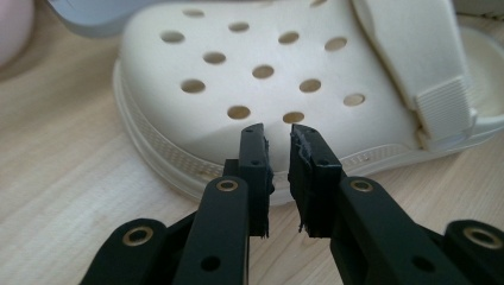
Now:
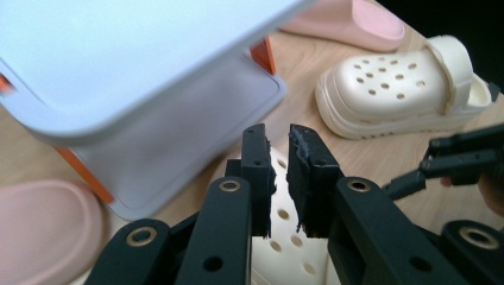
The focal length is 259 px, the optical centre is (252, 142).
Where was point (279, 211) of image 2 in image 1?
[283, 35]
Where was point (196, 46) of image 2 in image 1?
out of view
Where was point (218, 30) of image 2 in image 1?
out of view
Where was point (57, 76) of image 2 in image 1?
out of view
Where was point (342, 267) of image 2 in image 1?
on the gripper
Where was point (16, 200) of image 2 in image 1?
out of view
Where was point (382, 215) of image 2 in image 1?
on the gripper
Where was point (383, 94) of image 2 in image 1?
out of view
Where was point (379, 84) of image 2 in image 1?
out of view
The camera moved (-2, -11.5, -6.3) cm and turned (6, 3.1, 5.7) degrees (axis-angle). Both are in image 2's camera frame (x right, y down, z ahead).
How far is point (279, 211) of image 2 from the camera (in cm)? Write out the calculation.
Same point in image 1: (283, 35)
Lens distortion: small
Without the rotation = (283, 35) rotated by (-6, -3.1, -5.7) degrees = (259, 64)
Shift in y = 64 - 211 = -147 px
Pixels from centre = 64 - 142 = -78 px
Depth = (focal length × move down - pixels from centre × move ahead) / shift = (259 × (-11.5) - (-78) × (-6.3)) / (-147) = (-2978.5 - 491.4) / (-147) = -3469.9 / (-147) = 23.6 cm
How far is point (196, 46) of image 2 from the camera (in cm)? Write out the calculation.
Same point in image 1: out of view, so can't triangulate
Depth ≈ 12.2 cm
